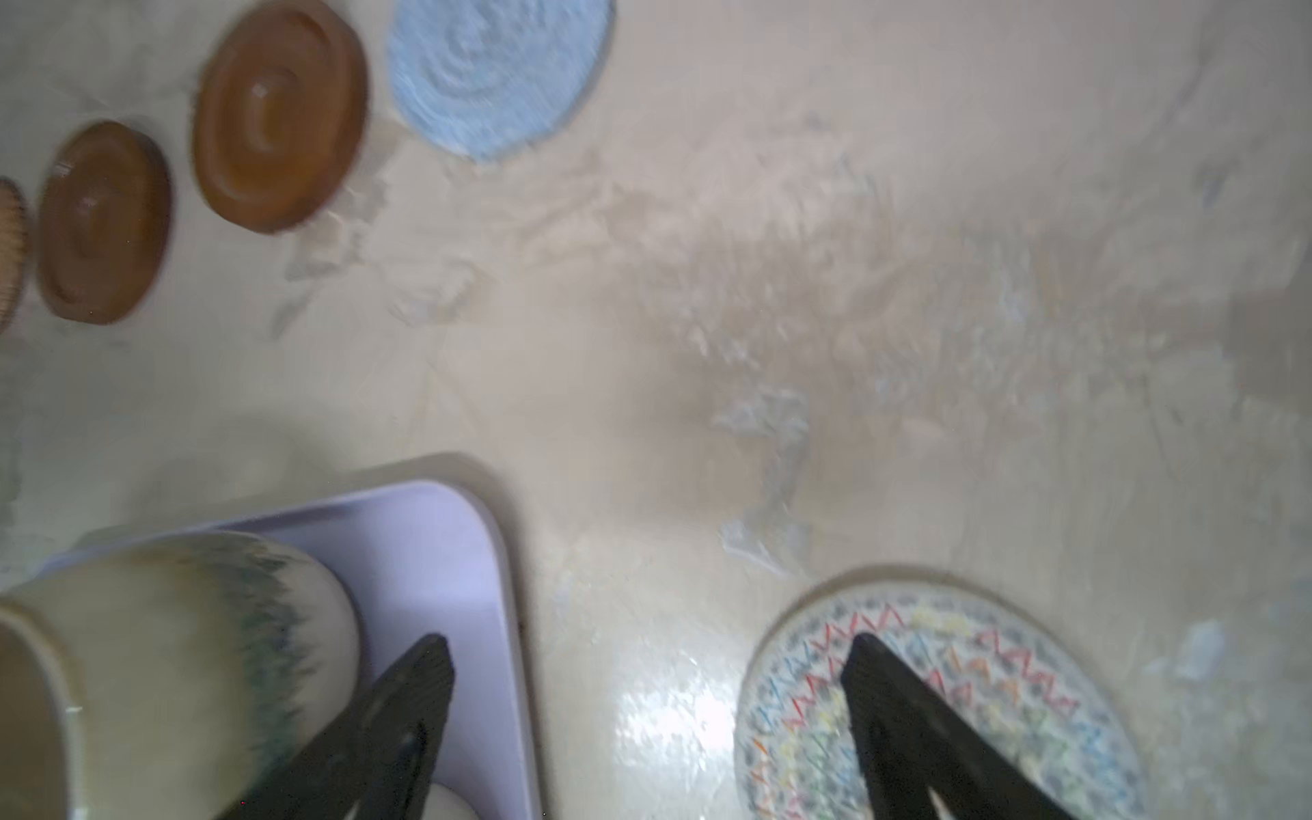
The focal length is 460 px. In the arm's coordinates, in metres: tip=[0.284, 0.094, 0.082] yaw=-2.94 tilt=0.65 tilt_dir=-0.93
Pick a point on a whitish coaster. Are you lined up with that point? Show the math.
Whitish coaster: pixel (787, 708)
Spot straight below the gripper: (705, 580)
Offset right in the picture ≈ 0.026 m
Offset up in the picture ≈ -0.036 m
Picture right, in the arm's axes = (cos(yaw), sin(yaw)) = (cos(-2.94), sin(-2.94)) = (-0.980, -0.200)
Picture up, in the arm's axes = (-sin(yaw), cos(yaw)) = (0.200, -0.980)
Move = offset right × picture right + offset up × picture up = 0.026 × (-0.980, -0.200) + (-0.036) × (0.200, -0.980) = (-0.033, 0.030) m
Target = tip + move = (0.284, 0.094) + (-0.033, 0.030) = (0.251, 0.124) m
Distance to move = √((-0.033)² + 0.030²) = 0.045 m
Lined up (within 0.02 m)? 0.045 ≥ 0.02, so no
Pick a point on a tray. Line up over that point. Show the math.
Tray: pixel (439, 541)
Spot straight below the gripper: (705, 580)
Offset right in the picture ≈ -0.108 m
Offset up in the picture ≈ 0.009 m
Picture right, in the arm's axes = (cos(yaw), sin(yaw)) = (cos(-2.94), sin(-2.94)) = (-0.980, -0.200)
Picture up, in the arm's axes = (-sin(yaw), cos(yaw)) = (0.200, -0.980)
Move = offset right × picture right + offset up × picture up = -0.108 × (-0.980, -0.200) + 0.009 × (0.200, -0.980) = (0.108, 0.013) m
Target = tip + move = (0.284, 0.094) + (0.108, 0.013) = (0.392, 0.107) m
Distance to move = √(0.108² + 0.013²) = 0.109 m
Lined up already (within 0.02 m)? 0.109 ≥ 0.02, so no
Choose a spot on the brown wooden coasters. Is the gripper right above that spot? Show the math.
Brown wooden coasters: pixel (281, 117)
Spot straight below the gripper: (705, 580)
Offset right in the picture ≈ -0.206 m
Offset up in the picture ≈ 0.198 m
Picture right, in the arm's axes = (cos(yaw), sin(yaw)) = (cos(-2.94), sin(-2.94)) = (-0.980, -0.200)
Picture up, in the arm's axes = (-sin(yaw), cos(yaw)) = (0.200, -0.980)
Move = offset right × picture right + offset up × picture up = -0.206 × (-0.980, -0.200) + 0.198 × (0.200, -0.980) = (0.241, -0.153) m
Target = tip + move = (0.284, 0.094) + (0.241, -0.153) = (0.525, -0.059) m
Distance to move = √(0.241² + (-0.153)²) = 0.285 m
Lined up (within 0.02 m)? 0.285 ≥ 0.02, so no
